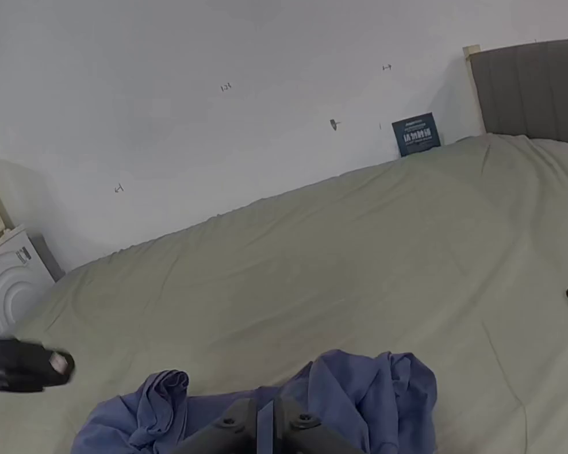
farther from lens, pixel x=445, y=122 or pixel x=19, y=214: Pixel x=19, y=214.
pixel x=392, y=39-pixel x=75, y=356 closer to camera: Pixel x=75, y=356.
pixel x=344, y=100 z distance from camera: 120 cm.
